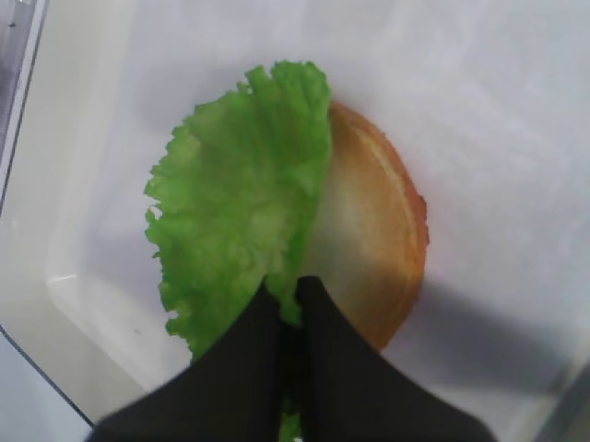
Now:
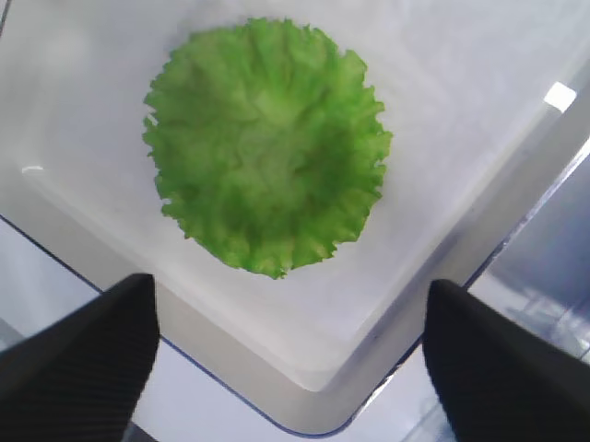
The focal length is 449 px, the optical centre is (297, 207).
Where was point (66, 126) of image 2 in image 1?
[85, 227]
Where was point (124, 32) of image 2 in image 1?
[138, 117]
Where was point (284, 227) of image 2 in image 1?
hidden
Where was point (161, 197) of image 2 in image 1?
[167, 309]
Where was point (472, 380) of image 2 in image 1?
on the gripper
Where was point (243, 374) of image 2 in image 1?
out of view
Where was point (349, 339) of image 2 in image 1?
out of view
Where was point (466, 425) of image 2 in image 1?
on the gripper
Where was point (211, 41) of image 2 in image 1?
[218, 111]
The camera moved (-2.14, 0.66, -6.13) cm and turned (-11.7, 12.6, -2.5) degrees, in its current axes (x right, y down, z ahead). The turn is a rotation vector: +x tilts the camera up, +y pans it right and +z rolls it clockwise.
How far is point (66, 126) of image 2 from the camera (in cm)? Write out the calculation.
In image 1: (85, 227)
Lens distortion: small
Corrected for the turn = (85, 227) rotated by (11.7, -12.6, 2.5) degrees = (-56, 117)
Shift in x = -56 - 66 = -122 px
Pixels from centre = -56 - 297 = -353 px
Depth = (focal length * move right - pixels from centre * move ahead) / shift = (449 * (-2.14) - (-353) * (-6.13)) / (-122) = (-960.86 - 2163.89) / (-122) = -3124.75 / (-122) = 25.6 cm
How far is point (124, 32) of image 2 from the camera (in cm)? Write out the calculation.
In image 1: (138, 117)
Lens distortion: small
Corrected for the turn = (138, 117) rotated by (11.7, -12.6, 2.5) degrees = (5, -12)
Shift in x = 5 - 124 = -119 px
Pixels from centre = 5 - 297 = -292 px
Depth = (focal length * move right - pixels from centre * move ahead) / shift = (449 * (-2.14) - (-292) * (-6.13)) / (-119) = (-960.86 - 1789.96) / (-119) = -2750.82 / (-119) = 23.1 cm
